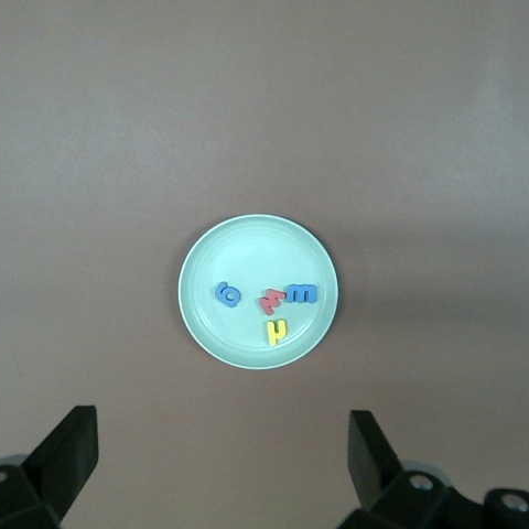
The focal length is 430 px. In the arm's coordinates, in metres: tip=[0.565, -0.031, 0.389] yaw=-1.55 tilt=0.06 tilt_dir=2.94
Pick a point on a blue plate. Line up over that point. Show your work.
Blue plate: at (251, 254)
Where the gripper would land: (247, 272)
Error right in the picture ≈ 0.005 m
Error up in the picture ≈ 0.024 m
Picture right, in the arm's axes = (cos(yaw), sin(yaw)) = (cos(-1.55), sin(-1.55)) = (0.021, -1.000)
Picture up, in the arm's axes = (-sin(yaw), cos(yaw)) = (1.000, 0.021)
Move = error right × picture right + error up × picture up = 0.005 × (0.021, -1.000) + 0.024 × (1.000, 0.021) = (0.024, -0.004) m
Goal = tip + move = (0.565, -0.031) + (0.024, -0.004) = (0.589, -0.035) m
Distance to move = √(0.024² + (-0.004)²) = 0.024 m
Lined up before moving (within 0.02 m)? 0.024 ≥ 0.02, so no
